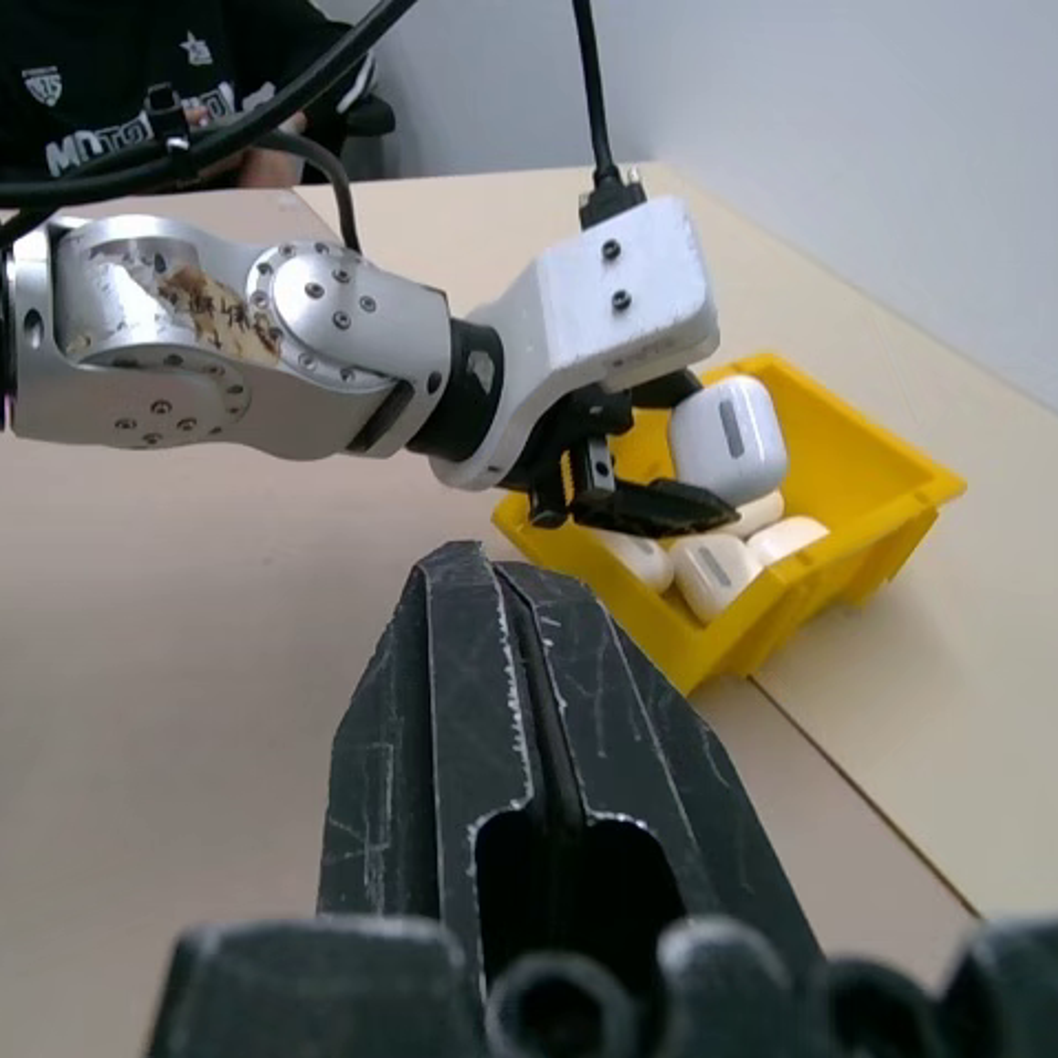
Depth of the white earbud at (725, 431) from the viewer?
32.5 centimeters or so.
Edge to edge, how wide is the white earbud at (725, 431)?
Close to 3.8 centimeters.
